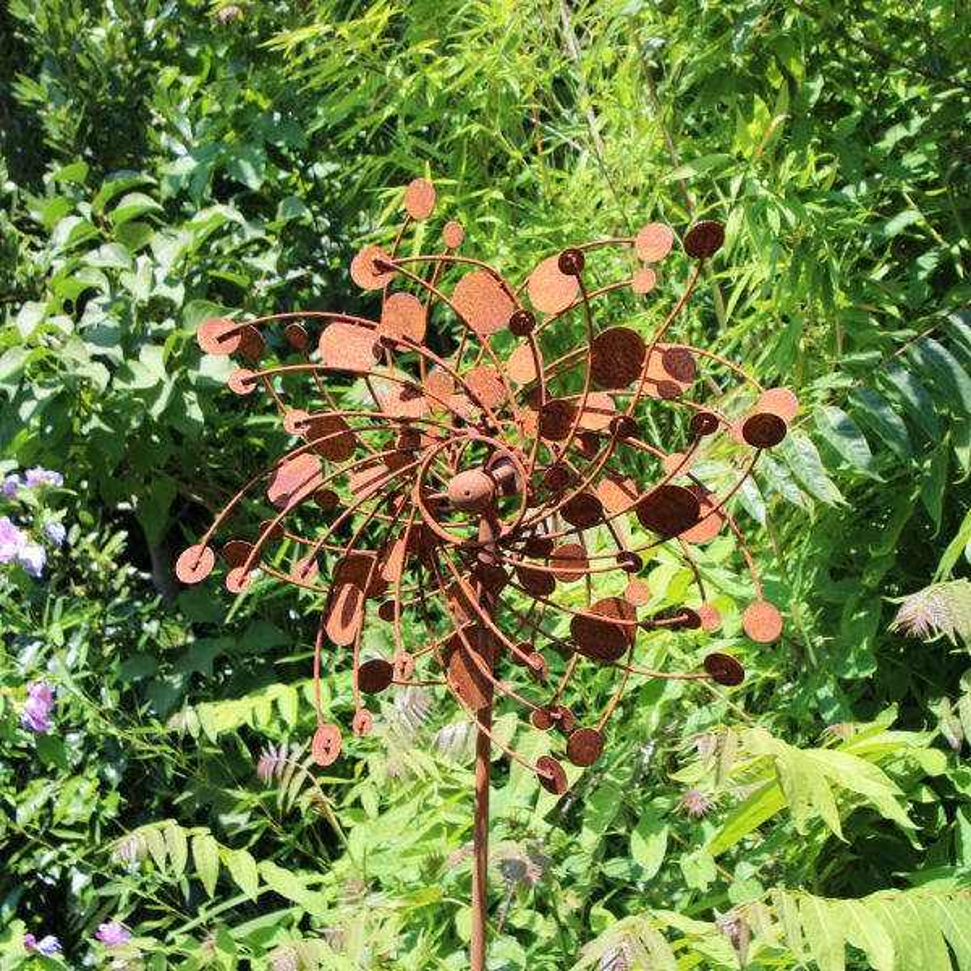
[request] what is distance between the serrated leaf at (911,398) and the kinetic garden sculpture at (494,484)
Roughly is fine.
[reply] 3 feet
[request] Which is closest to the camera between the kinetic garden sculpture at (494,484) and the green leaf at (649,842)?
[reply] The kinetic garden sculpture
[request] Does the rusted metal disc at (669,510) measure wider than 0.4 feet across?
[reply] No
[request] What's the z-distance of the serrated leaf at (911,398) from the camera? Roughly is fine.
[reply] 9 feet
